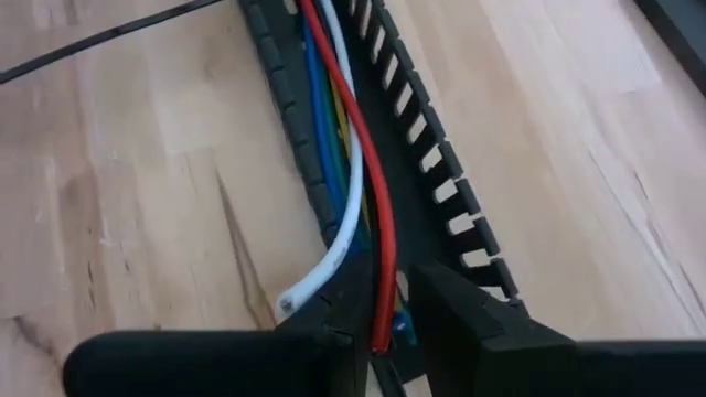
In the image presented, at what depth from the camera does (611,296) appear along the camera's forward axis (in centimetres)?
15.8

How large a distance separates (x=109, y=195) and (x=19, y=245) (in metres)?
0.04

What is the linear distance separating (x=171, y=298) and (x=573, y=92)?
20.8cm

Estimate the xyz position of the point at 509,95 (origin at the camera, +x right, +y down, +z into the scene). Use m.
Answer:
(0.077, -0.052, 0.174)

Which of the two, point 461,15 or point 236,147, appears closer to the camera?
point 236,147

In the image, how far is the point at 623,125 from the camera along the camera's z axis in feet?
0.59

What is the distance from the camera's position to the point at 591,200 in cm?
16.7

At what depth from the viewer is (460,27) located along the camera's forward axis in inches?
7.08

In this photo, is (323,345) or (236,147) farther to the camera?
(236,147)

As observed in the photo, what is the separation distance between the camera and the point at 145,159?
0.15 metres

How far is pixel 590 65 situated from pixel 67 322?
26.2 centimetres

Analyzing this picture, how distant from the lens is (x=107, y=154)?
144 millimetres

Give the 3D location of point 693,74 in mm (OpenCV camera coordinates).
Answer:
(184, -68, 191)

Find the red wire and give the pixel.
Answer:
(382, 205)

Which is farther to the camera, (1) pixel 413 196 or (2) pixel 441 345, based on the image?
(1) pixel 413 196

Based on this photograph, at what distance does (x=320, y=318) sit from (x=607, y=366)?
0.04 m

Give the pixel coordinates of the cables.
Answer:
(356, 165)

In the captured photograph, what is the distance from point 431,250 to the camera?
147mm

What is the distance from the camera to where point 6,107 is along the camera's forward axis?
143 millimetres
